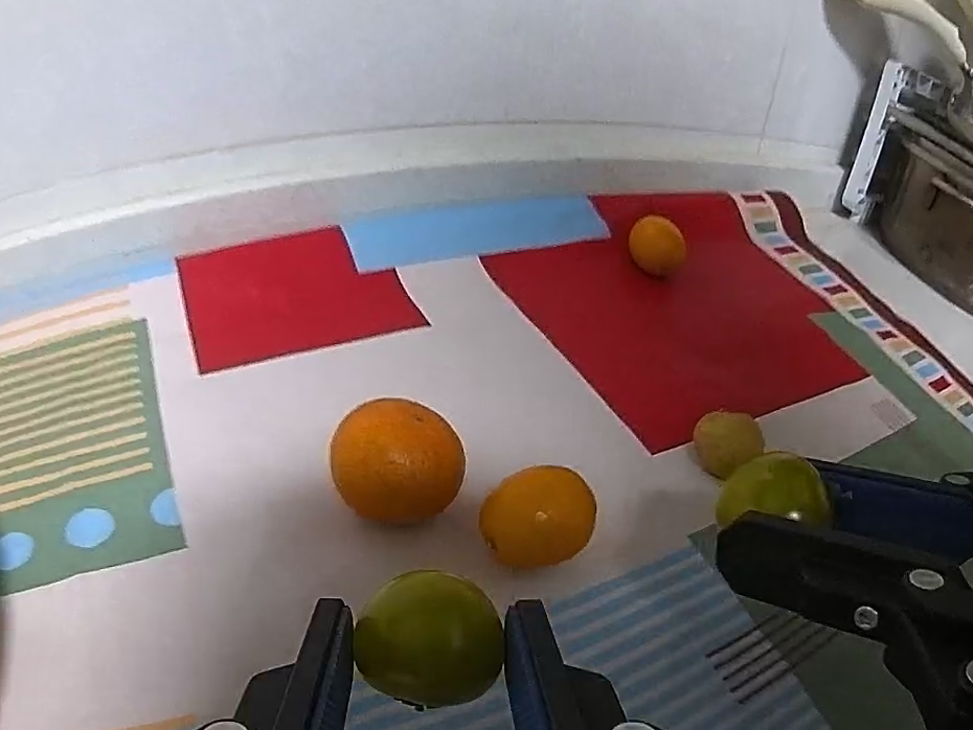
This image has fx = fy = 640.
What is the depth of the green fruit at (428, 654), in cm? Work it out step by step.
True size ≈ 2.6 cm
Edge pixels: (428, 570), (428, 706)
Size in the image = 706 - 570 = 136 px
Distance = focal length · true size / size in the image = 640 · 2.6 / 136 = 12.2 cm
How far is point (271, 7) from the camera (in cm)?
24.4
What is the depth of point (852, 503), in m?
0.131
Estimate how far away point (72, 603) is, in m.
0.173
